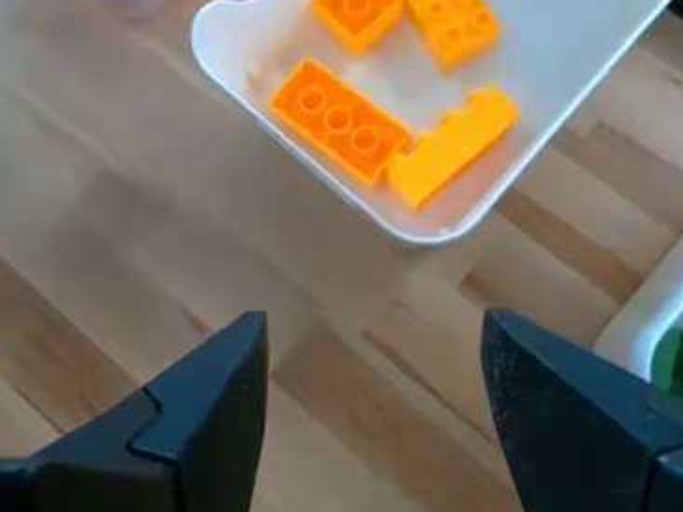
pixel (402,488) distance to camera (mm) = 290
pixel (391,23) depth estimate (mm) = 304
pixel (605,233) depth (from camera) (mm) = 303
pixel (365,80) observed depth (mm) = 311
